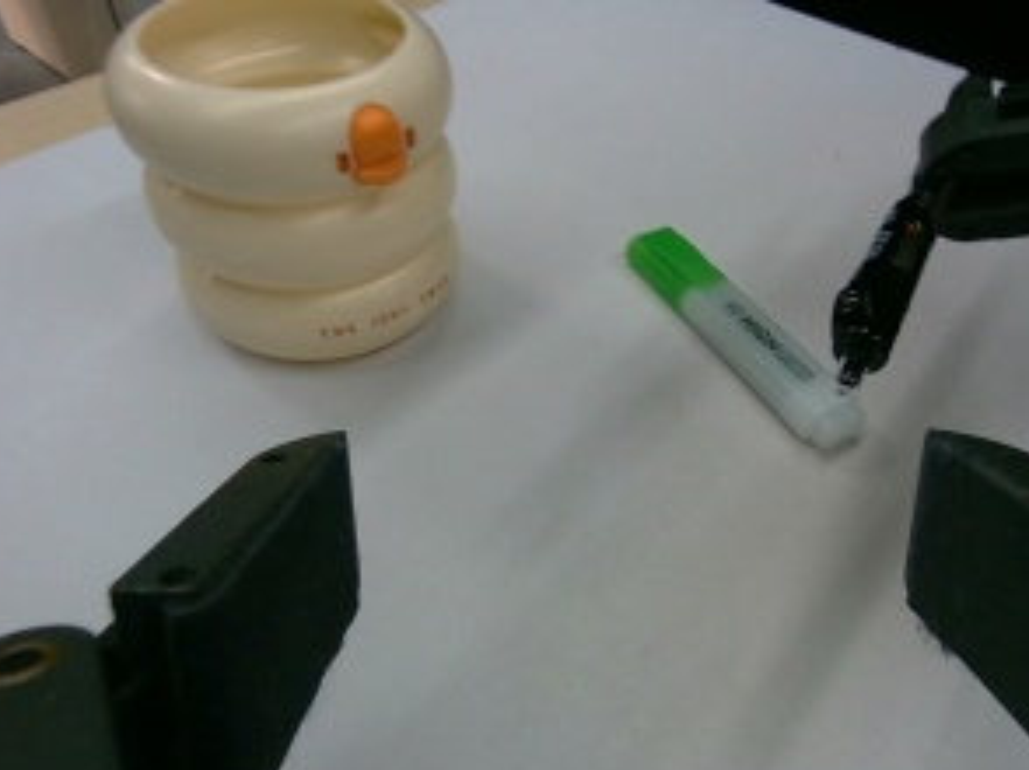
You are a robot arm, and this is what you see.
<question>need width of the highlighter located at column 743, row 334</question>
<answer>0.9 in</answer>
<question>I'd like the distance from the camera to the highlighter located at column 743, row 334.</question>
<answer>11.0 in</answer>
